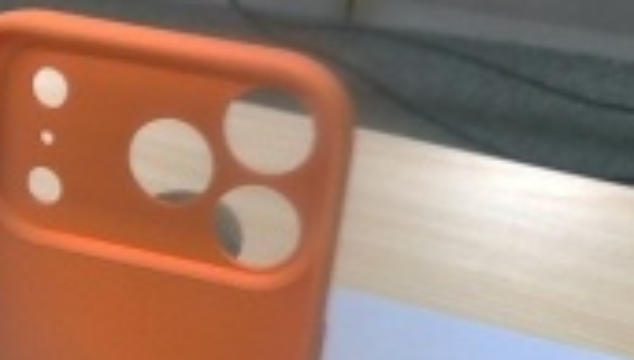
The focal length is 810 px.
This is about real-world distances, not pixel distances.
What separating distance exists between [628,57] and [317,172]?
5.136 ft

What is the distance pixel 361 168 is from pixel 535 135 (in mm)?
1129

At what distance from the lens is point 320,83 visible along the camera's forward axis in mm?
136

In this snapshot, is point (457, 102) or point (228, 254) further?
point (457, 102)

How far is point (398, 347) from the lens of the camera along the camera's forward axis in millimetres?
263

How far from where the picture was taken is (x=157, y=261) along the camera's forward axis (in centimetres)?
15.5

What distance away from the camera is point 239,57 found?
0.447 feet

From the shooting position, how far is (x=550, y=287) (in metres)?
0.313

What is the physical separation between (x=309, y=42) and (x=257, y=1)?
0.502 feet

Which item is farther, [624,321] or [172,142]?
[172,142]

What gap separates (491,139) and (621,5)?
17.99 inches

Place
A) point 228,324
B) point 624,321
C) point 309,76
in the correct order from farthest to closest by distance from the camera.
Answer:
point 624,321 > point 228,324 > point 309,76

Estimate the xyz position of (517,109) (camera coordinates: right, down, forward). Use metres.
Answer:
(0.352, -0.127, 1.456)

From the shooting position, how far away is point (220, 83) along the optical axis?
14.3cm

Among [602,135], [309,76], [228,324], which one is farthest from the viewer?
[602,135]

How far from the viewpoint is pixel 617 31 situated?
1586 mm

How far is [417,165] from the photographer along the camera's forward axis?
35.2 cm

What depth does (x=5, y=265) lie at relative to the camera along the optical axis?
15.6cm

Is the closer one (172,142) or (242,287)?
(242,287)

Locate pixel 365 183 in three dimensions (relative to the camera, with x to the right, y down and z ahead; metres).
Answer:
(0.019, 0.001, 0.341)

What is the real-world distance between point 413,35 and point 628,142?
436 millimetres

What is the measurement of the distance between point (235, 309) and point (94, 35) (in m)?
0.058

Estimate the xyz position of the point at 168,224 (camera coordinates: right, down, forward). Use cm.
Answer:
(-2.9, 0.8, 15.4)
